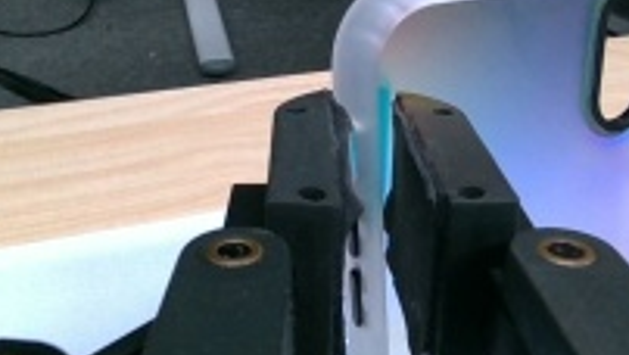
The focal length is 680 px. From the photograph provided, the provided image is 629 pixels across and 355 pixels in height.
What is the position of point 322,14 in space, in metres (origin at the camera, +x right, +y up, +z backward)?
(0.018, 0.376, -1.542)

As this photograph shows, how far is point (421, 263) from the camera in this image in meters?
0.086

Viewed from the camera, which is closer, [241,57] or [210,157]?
[210,157]

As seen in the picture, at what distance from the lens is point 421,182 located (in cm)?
8.6

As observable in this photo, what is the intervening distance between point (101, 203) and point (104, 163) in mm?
23

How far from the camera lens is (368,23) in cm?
9.8

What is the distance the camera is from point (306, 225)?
8.0cm

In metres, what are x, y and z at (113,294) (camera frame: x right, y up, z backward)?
(-0.063, -0.037, -0.216)

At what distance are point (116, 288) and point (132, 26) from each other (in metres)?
1.301

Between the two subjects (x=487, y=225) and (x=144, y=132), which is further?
(x=144, y=132)

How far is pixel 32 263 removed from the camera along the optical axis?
8.75 inches

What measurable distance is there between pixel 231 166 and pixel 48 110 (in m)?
0.090

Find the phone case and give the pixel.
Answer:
(534, 138)

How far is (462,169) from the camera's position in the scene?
8.5 centimetres

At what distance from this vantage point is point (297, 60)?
1.403 metres

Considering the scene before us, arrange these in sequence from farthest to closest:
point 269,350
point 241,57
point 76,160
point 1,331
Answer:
point 241,57 > point 76,160 > point 1,331 > point 269,350

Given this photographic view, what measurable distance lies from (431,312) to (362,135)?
1.20 inches

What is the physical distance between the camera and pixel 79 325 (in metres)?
0.207
